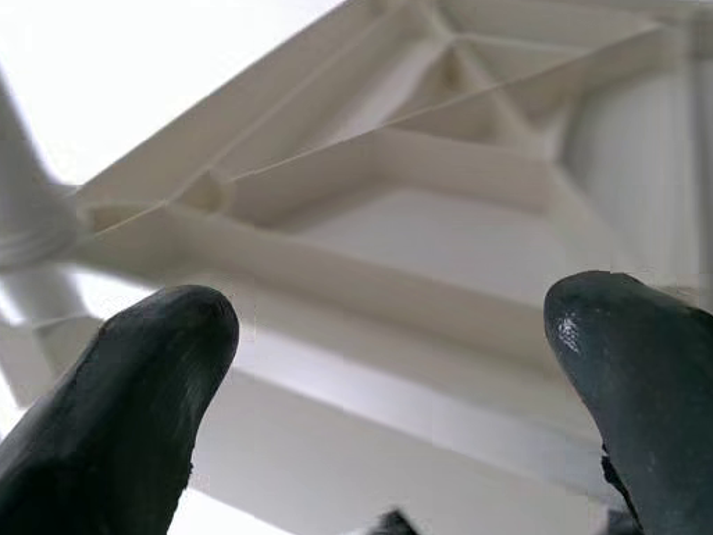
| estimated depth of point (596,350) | 3.3 inches |
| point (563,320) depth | 3.8 inches |
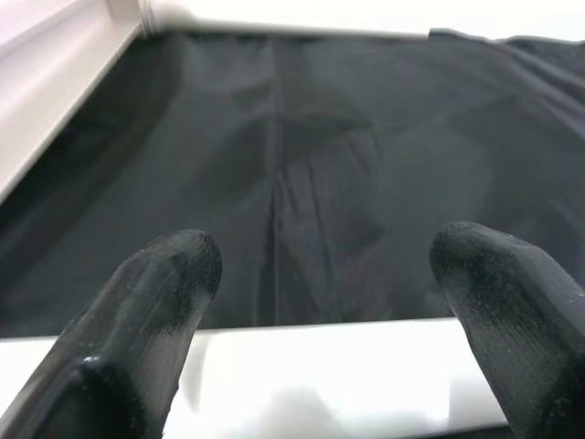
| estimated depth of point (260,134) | 9.5 inches |
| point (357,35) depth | 18.7 inches |
